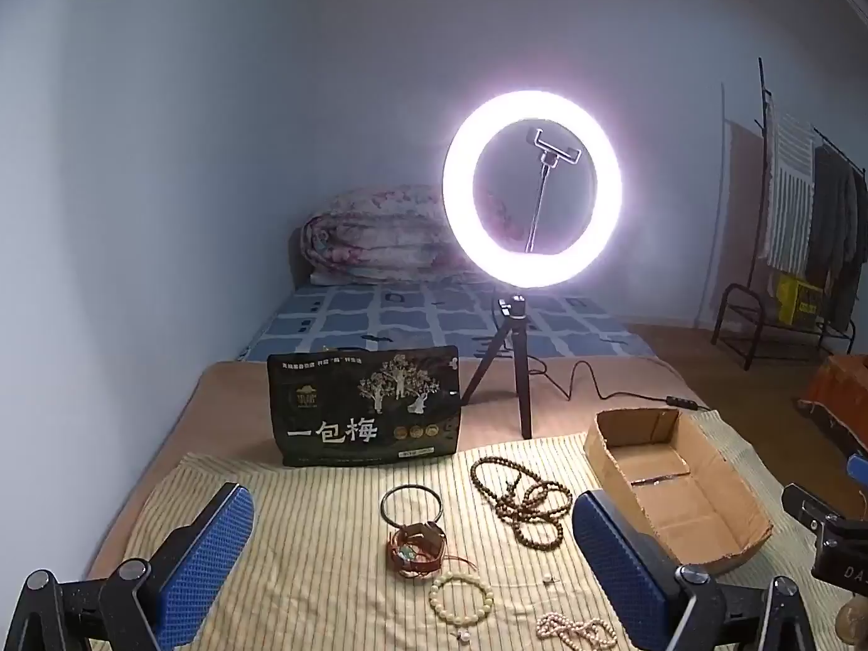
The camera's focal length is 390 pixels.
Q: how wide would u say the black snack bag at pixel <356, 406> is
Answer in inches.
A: 5.8 in, roughly.
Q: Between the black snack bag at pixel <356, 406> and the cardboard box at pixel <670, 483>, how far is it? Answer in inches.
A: Best guess: 17.3 in.
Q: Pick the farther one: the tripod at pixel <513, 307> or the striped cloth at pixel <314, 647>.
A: The tripod, I'd say.
